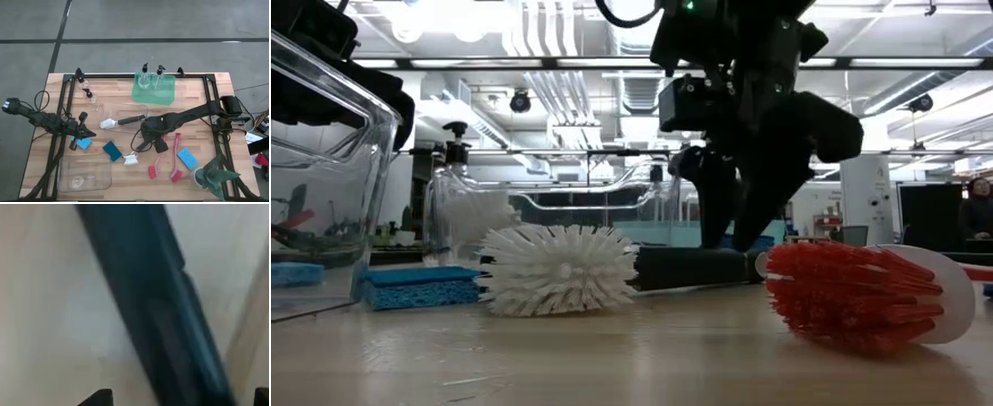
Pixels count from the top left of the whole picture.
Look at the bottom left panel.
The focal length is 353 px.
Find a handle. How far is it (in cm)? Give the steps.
Location: (160, 361)
Endpoints: (140, 359), (209, 330)
Size in pixels = sqrt((209 - 140)**2 + (359 - 330)**2) = 75 px
True size ~ 2.7 cm
Distance = focal length * true size / size in pixels = 353 * 2.7 / 75 = 12.7 cm
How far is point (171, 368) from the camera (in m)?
0.12
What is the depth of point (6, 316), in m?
0.14
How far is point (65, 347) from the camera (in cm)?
13.8
